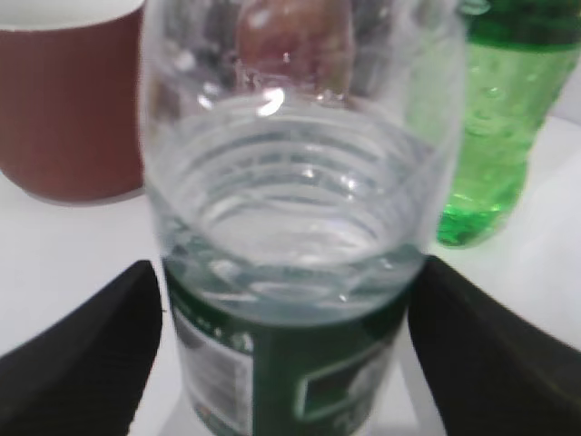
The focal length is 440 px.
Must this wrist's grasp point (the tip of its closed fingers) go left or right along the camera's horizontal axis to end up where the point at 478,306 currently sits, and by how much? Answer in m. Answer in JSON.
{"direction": "right", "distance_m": 0.040}

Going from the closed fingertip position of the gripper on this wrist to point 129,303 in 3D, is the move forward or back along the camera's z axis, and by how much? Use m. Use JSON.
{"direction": "back", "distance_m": 0.023}

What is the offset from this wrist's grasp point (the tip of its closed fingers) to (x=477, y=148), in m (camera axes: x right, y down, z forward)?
(0.073, -0.046, 0.052)

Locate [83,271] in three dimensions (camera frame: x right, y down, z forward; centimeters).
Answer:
(-8.1, 2.7, 17.4)

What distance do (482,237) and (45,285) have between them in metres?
0.175

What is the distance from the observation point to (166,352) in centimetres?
14.6

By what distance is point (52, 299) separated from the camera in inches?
6.41

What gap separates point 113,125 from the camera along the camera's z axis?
7.55 inches

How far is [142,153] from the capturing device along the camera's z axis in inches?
8.45

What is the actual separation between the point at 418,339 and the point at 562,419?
56 millimetres

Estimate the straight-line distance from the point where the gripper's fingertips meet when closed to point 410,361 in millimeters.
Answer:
53

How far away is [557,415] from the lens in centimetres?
6.2

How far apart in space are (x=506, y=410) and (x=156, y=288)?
0.084m

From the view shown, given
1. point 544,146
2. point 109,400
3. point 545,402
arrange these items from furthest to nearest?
point 544,146, point 109,400, point 545,402

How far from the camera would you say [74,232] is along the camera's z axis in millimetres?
190

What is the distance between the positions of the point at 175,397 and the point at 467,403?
3.33 inches

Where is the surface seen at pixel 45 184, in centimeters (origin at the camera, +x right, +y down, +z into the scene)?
(-11.0, -0.7, 20.0)

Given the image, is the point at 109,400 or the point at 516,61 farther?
the point at 516,61

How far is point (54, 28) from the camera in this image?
0.529 ft

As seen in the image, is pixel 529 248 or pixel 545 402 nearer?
pixel 545 402

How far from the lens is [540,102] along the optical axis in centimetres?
15.8

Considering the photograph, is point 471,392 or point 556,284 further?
point 556,284

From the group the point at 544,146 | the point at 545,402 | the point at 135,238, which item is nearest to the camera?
the point at 545,402

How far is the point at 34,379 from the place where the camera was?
2.70 inches

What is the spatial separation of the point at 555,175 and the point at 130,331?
231 mm

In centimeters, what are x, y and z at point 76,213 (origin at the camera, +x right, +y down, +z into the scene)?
(-9.7, 0.5, 20.1)

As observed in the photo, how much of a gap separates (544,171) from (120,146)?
0.219 meters
